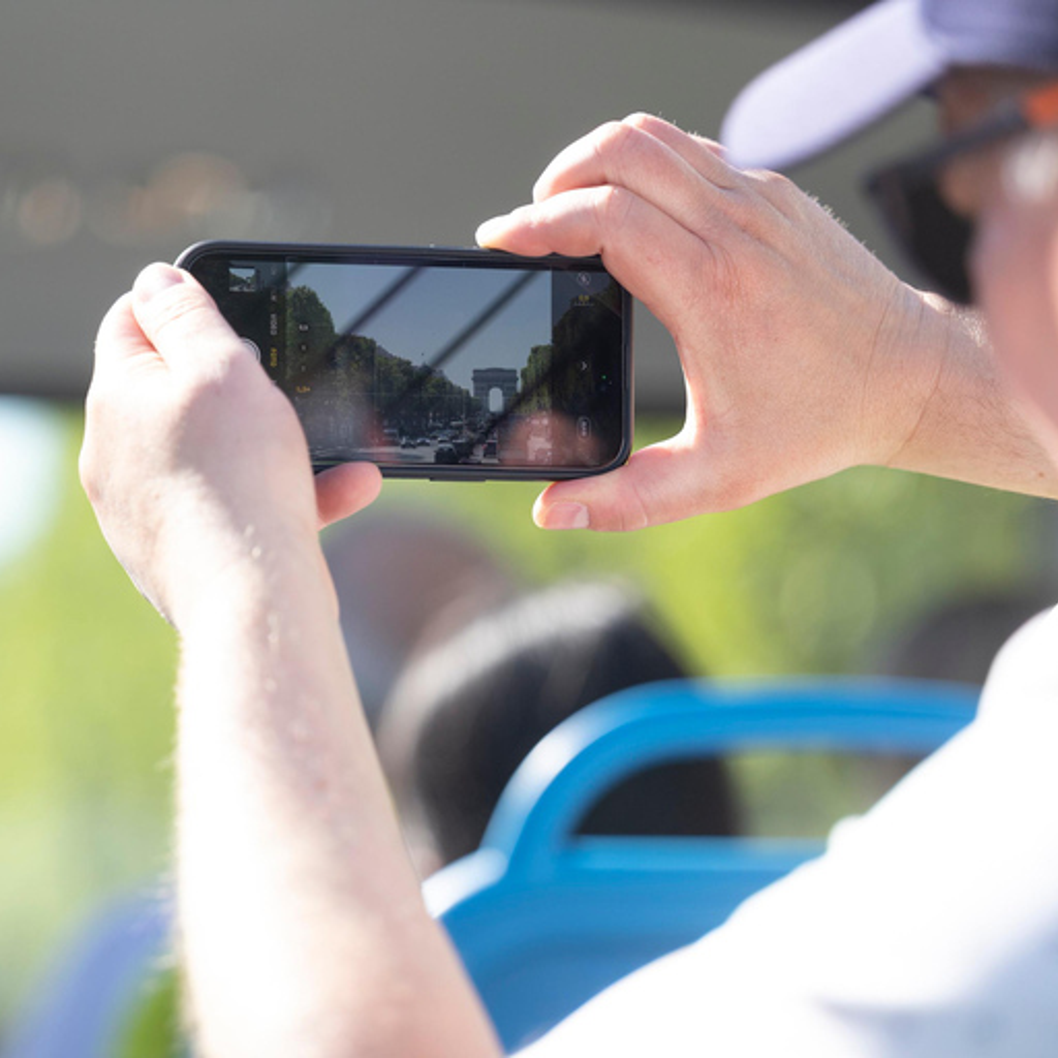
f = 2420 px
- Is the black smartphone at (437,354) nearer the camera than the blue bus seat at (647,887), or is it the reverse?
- The black smartphone.
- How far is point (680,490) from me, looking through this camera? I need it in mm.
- 846 millimeters.
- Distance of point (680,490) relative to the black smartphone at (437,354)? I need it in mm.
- 98 millimeters.
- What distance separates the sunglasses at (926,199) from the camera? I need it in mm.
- 692 millimeters.
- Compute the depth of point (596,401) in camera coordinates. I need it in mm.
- 853 millimeters.
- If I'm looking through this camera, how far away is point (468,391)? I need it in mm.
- 847 millimeters.
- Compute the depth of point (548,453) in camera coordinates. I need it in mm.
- 849 millimeters.
